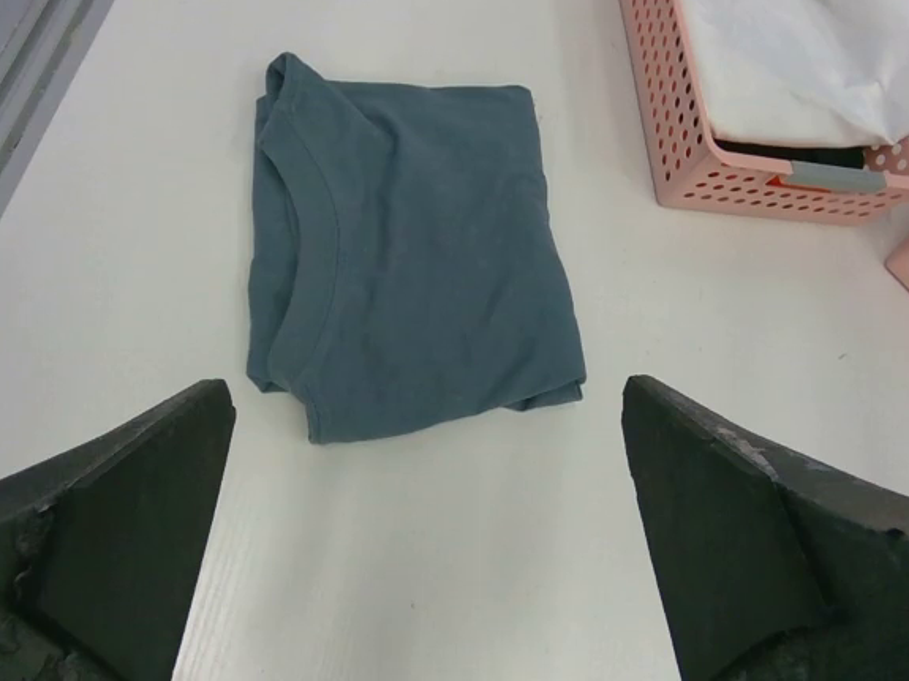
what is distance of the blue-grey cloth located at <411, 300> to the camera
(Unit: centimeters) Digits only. 42.7
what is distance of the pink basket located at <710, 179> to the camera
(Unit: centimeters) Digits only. 49.5
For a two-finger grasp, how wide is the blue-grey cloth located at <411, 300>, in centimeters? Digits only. 19.5
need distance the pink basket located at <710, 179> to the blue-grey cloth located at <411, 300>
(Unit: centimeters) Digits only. 24.2
